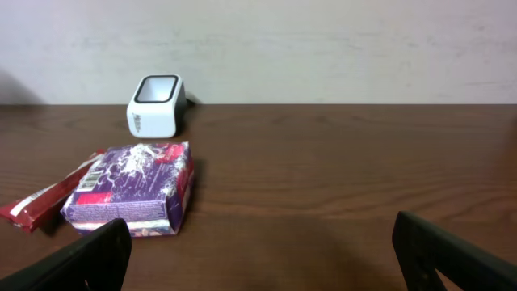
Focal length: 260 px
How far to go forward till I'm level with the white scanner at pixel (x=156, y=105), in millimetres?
Approximately 372 millimetres.
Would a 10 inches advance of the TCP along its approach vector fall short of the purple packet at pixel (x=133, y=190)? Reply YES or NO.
NO
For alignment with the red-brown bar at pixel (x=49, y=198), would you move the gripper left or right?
Looks like left.
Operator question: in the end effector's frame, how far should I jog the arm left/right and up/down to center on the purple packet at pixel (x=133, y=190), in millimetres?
To line the gripper up with the purple packet at pixel (x=133, y=190) in its own frame, it should move 131 millimetres left and 88 millimetres down.
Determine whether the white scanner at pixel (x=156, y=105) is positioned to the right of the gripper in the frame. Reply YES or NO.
NO
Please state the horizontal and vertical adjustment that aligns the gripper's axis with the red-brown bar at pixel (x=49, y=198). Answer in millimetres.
The gripper should go 246 millimetres left and 115 millimetres down.
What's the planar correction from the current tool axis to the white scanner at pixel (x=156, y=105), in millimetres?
In the end effector's frame, pointing the fingers straight at the white scanner at pixel (x=156, y=105) calls for a shift of 177 millimetres left and 57 millimetres down.
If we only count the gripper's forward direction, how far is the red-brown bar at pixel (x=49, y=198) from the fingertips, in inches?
I'd say 7 inches.
